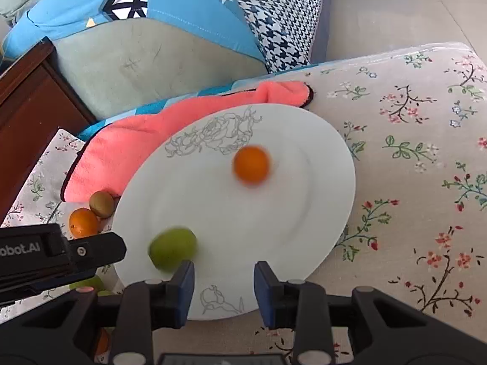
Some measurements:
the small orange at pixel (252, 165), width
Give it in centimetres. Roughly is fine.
3 centimetres

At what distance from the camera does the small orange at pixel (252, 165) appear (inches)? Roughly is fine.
9 inches

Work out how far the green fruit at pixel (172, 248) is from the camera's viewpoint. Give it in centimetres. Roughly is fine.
22 centimetres

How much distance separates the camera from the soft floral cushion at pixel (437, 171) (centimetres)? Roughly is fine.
19 centimetres

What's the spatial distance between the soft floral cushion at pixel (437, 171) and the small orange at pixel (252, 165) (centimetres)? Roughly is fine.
14 centimetres

